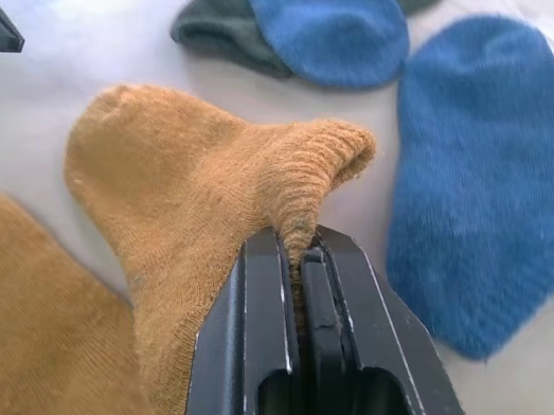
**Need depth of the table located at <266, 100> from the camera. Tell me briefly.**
It's roughly 0.213 meters from the lens.

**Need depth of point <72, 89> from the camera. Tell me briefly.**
It's roughly 0.215 meters from the lens.

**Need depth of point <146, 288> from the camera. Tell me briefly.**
It's roughly 0.117 meters from the lens.

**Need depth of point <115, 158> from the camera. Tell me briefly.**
It's roughly 0.156 meters from the lens.

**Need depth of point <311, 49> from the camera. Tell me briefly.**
It's roughly 0.208 meters from the lens.

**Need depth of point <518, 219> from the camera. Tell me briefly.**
It's roughly 0.159 meters from the lens.

